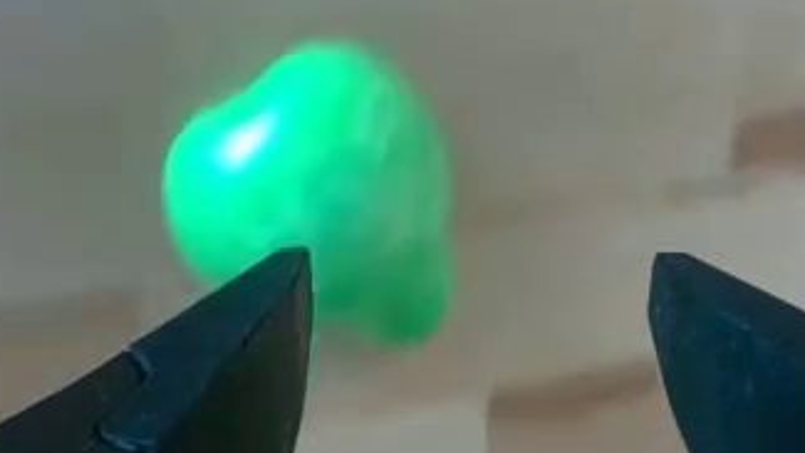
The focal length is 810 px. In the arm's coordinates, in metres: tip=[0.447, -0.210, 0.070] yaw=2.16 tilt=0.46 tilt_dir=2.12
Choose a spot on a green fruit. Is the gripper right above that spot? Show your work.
Green fruit: pixel (308, 164)
Going straight down, the gripper lands at: (391, 214)
Error right in the picture ~ -0.014 m
Error up in the picture ~ 0.010 m
Picture right, in the arm's axes = (cos(yaw), sin(yaw)) = (cos(2.16), sin(2.16)) = (-0.556, 0.831)
Picture up, in the arm's axes = (-sin(yaw), cos(yaw)) = (-0.831, -0.556)
Move = error right * picture right + error up * picture up = -0.014 * (-0.556, 0.831) + 0.010 * (-0.831, -0.556) = (-0.001, -0.017) m
Goal = tip + move = (0.447, -0.210) + (-0.001, -0.017) = (0.446, -0.227) m
Distance to move = sqrt((-0.001)**2 + (-0.017)**2) = 0.017 m
Lined up (within 0.02 m)? 0.017 < 0.02, so yes
